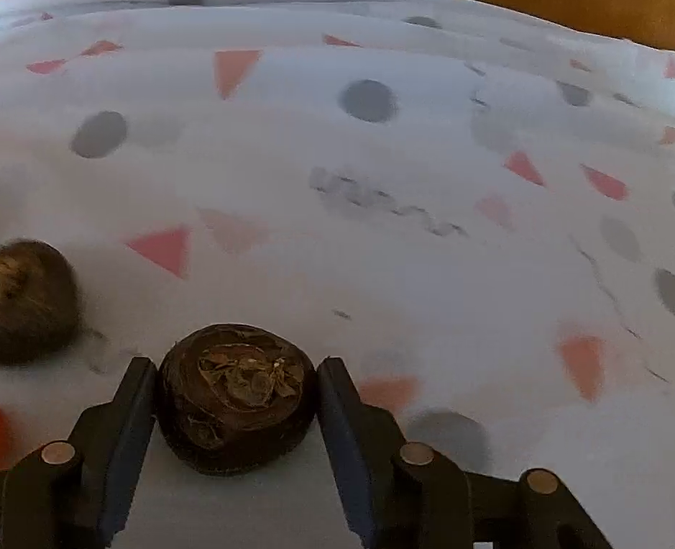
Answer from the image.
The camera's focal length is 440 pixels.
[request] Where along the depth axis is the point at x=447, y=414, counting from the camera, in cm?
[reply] 13.3 cm.
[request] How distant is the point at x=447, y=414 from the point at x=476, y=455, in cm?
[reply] 1.7 cm.
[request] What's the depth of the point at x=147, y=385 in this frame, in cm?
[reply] 9.9 cm.
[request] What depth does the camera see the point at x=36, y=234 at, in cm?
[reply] 14.7 cm.
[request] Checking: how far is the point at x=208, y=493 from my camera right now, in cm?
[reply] 10.6 cm.
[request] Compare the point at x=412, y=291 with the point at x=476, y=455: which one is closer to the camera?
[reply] The point at x=476, y=455.
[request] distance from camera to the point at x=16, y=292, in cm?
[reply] 10.5 cm.
